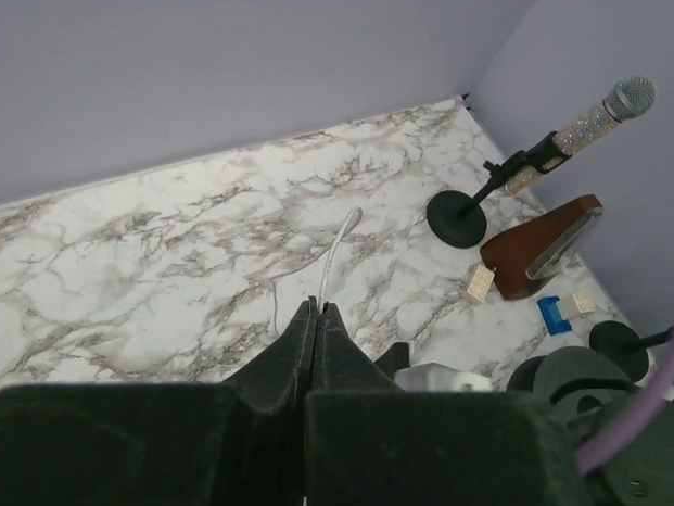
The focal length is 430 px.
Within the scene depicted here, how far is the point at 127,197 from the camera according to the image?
24.29 inches

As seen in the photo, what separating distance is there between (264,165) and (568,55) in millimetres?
581

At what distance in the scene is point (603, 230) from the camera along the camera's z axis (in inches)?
31.80

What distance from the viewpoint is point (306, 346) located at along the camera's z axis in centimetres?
10.0

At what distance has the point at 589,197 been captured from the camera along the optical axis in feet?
1.93

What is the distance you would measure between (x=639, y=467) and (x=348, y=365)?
0.557 ft

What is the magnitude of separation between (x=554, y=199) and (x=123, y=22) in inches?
31.90

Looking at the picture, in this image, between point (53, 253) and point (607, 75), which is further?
point (607, 75)

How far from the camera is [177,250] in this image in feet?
1.98

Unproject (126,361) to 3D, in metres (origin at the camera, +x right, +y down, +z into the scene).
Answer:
(-0.260, 0.133, 0.521)

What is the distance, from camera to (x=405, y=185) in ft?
2.54

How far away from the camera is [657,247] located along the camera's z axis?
0.74 meters

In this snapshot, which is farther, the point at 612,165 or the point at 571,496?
the point at 612,165

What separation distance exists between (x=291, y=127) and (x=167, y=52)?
0.27m

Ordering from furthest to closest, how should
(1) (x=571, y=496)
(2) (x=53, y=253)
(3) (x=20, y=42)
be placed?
1. (2) (x=53, y=253)
2. (3) (x=20, y=42)
3. (1) (x=571, y=496)

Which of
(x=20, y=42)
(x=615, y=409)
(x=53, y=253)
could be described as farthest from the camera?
(x=53, y=253)

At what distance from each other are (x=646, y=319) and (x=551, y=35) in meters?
0.56

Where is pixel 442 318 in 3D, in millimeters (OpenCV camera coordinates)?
(167, 104, 671)

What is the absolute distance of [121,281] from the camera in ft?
1.84

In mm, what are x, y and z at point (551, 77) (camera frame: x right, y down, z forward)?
(407, -332, 799)

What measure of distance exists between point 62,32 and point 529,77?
78.4 centimetres

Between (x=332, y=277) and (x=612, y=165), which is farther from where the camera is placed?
(x=612, y=165)

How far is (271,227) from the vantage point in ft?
2.17
